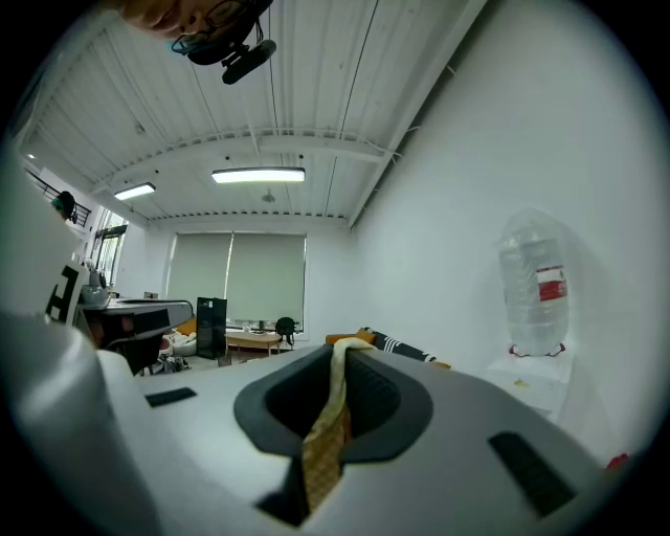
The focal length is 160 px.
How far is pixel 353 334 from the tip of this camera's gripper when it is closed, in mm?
2716

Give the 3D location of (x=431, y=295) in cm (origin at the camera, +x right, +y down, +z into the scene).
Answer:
(78.8, 24.3, 119.8)

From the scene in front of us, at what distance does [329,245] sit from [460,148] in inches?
119.23

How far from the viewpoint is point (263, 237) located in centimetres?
355.4

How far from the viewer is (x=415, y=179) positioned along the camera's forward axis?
1.43 m

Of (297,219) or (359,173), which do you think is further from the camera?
(297,219)

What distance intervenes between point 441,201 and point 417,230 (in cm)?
38.8

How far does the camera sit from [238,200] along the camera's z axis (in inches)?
109.77

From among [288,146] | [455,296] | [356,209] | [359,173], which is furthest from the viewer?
[356,209]

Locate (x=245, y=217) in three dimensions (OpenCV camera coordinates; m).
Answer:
(-2.181, -1.172, 3.336)

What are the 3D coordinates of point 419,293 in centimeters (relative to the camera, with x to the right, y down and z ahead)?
(76.0, 25.2, 136.6)

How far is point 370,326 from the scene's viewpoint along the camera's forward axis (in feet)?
8.09

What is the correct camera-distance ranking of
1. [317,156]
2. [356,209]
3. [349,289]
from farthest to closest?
[349,289], [356,209], [317,156]

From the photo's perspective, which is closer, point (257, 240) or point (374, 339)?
point (374, 339)

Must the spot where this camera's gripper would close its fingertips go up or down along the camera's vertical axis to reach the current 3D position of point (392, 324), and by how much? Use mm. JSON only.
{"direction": "down", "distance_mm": 641}

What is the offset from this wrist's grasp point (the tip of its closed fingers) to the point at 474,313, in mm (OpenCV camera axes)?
(851, 236, 665)

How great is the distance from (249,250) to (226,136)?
249.9 cm

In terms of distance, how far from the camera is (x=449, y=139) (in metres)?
0.90

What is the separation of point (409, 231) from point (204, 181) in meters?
3.35

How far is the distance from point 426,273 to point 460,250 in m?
0.40

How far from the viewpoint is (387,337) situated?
178.0cm

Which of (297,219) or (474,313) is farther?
(297,219)

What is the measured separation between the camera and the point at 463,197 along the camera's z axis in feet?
2.87

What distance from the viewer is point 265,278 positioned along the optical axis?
3.39m

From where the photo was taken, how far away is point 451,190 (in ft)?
3.19

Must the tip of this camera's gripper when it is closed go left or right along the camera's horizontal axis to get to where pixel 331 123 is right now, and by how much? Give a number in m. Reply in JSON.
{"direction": "left", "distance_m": 0.066}

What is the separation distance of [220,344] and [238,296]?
1.17m
